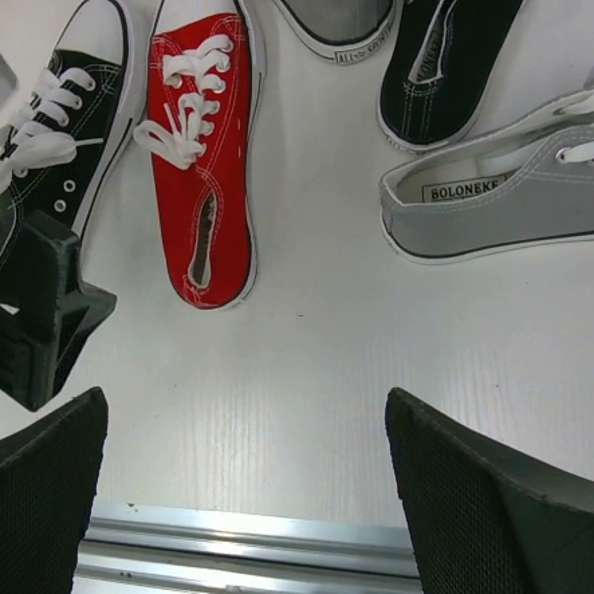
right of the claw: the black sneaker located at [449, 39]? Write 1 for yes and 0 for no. 1
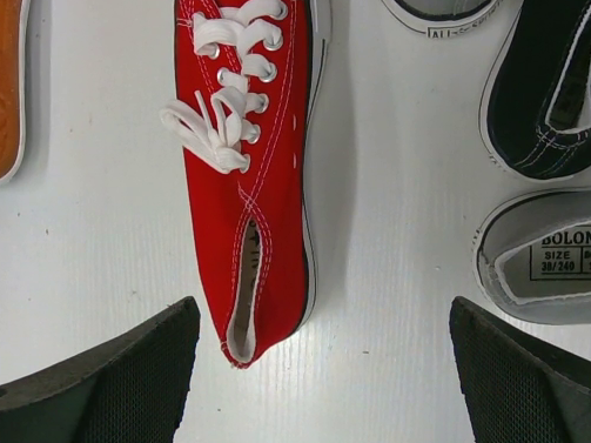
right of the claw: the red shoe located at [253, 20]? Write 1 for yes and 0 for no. 0
